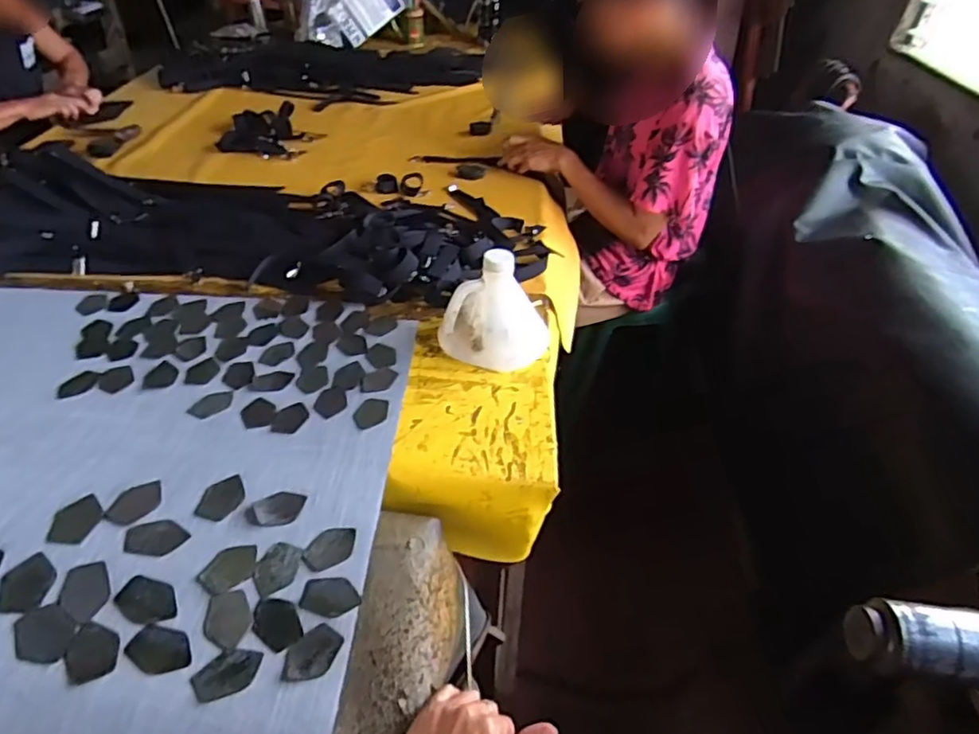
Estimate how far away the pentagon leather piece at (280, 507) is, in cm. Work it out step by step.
Endpoints: (246, 517), (306, 499)
True size ≈ 6.4 cm
Apparent size = sqrt((306 - 246)^2 + (517 - 499)^2) = 63 px
Focal length ≈ 620 px
Depth = focal length * true size / apparent size = 620 * 6.4 / 63 = 63.0 cm
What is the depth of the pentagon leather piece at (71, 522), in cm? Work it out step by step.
Endpoints: (46, 540), (102, 508)
True size ≈ 6.1 cm
Apparent size = sqrt((102 - 46)^2 + (540 - 508)^2) = 64 px
Depth = focal length * true size / apparent size = 620 * 6.1 / 64 = 59.1 cm
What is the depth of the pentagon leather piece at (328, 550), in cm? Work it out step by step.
Endpoints: (303, 562), (355, 531)
True size ≈ 6.0 cm
Apparent size = sqrt((355 - 303)^2 + (562 - 531)^2) = 61 px
Depth = focal length * true size / apparent size = 620 * 6.0 / 61 = 61.0 cm
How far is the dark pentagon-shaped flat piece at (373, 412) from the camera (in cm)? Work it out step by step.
Endpoints: (353, 414), (388, 414)
True size ≈ 4.3 cm
Apparent size = 388 - 353 = 35 px
Depth = focal length * true size / apparent size = 620 * 4.3 / 35 = 76.2 cm
